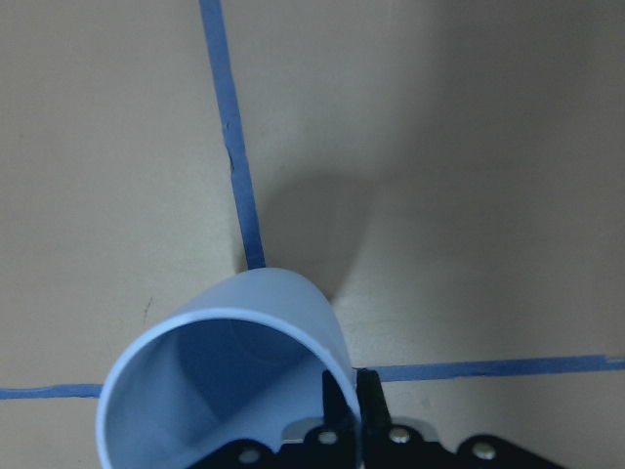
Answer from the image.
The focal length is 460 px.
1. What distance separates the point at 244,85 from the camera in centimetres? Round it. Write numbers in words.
twenty-three centimetres
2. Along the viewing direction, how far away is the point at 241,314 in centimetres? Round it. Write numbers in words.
fourteen centimetres
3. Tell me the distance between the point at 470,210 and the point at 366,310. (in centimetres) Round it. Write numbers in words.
eight centimetres
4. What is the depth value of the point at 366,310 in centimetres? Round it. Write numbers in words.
twenty-seven centimetres
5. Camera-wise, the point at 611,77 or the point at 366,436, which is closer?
the point at 366,436
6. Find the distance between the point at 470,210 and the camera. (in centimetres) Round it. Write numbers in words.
twenty-four centimetres
